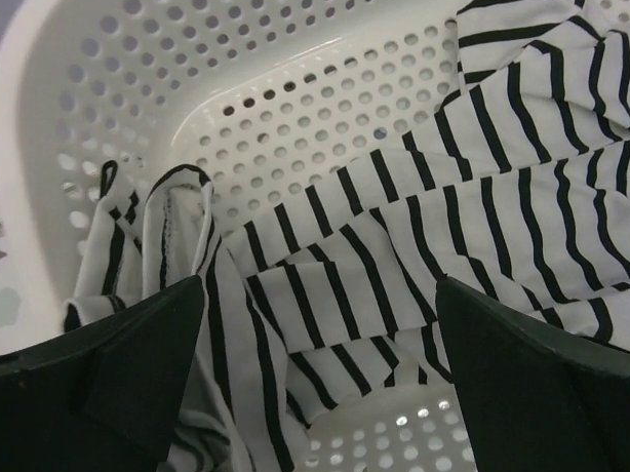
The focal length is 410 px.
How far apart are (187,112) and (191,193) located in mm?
44

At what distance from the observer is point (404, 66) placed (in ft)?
0.727

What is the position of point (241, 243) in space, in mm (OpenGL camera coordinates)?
(-38, -4, -213)

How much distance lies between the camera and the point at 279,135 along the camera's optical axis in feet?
0.724

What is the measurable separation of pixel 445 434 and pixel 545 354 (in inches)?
6.37

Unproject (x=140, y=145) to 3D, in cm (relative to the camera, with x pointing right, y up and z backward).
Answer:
(-8.7, 4.5, -20.1)

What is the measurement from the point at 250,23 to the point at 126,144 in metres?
0.082

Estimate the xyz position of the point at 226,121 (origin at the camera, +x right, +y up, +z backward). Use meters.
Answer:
(-0.048, 0.062, -0.219)

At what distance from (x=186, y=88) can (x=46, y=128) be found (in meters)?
0.076

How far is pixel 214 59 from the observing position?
0.199 m

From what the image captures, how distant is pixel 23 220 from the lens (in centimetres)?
13.5

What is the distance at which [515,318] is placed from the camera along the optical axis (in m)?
0.100

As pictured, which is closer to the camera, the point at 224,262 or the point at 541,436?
the point at 541,436

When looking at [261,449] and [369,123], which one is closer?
[261,449]

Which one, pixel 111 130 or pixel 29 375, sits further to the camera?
pixel 111 130

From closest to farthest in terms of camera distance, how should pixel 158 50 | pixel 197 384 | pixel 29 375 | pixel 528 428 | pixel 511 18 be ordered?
pixel 29 375 < pixel 528 428 < pixel 197 384 < pixel 158 50 < pixel 511 18

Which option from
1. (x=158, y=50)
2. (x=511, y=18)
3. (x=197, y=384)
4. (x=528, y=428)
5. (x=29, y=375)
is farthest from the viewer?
(x=511, y=18)

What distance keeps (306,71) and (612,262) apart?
0.186 metres

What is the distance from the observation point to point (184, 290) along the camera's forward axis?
12.8cm

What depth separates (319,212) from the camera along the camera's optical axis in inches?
8.30

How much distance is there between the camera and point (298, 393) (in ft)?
0.658

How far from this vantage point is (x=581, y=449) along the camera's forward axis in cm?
6.6

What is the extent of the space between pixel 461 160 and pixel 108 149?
16.5 centimetres
